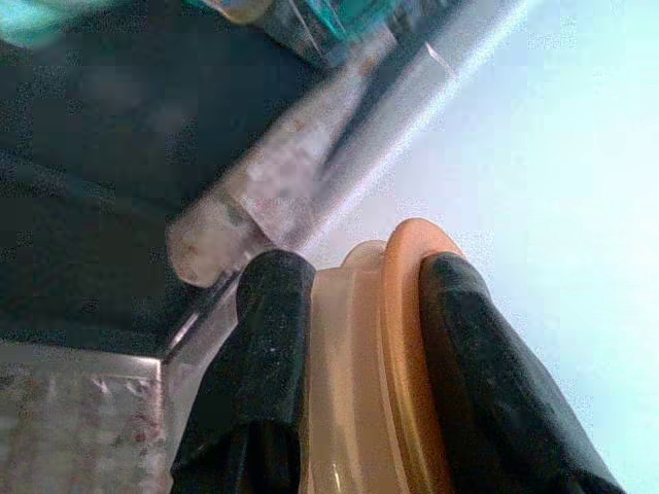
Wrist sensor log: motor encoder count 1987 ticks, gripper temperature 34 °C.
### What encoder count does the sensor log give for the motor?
The motor encoder count is 1987 ticks.

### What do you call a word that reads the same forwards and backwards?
A palindrome

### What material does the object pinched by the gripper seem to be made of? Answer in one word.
Plastic

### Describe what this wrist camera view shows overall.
Two dark gripper fingers are pinching an object at the bottom of the view. Behind them are a smooth pale surface on the right and a dark recessed area with a metallic-looking edge on the left. Some blurry teal items are visible near the top.

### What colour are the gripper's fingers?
The gripper's fingers are black.

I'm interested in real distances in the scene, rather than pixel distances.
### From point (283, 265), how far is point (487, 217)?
0.40 m.

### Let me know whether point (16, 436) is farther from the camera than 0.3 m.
Yes.

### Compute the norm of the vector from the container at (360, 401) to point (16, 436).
1.00 m.

